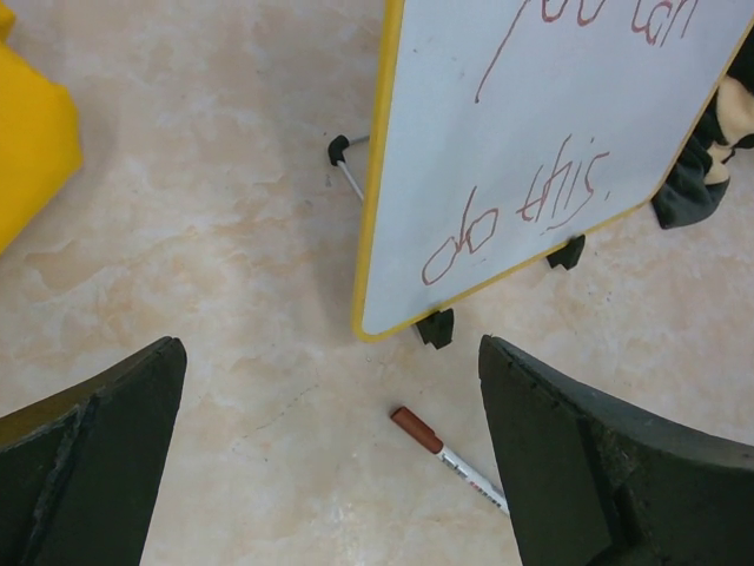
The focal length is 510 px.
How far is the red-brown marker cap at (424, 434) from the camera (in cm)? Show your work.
True size ≈ 4.3 cm
Opposite edges: (395, 410), (441, 449)
Size in the image = sqrt((441 - 395)^2 + (449 - 410)^2) = 60 px
Distance from the camera = focal length * true size / size in the image = 510 * 4.3 / 60 = 36.5 cm
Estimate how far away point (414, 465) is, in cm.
34.9
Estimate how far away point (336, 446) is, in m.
0.333
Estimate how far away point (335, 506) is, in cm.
32.3
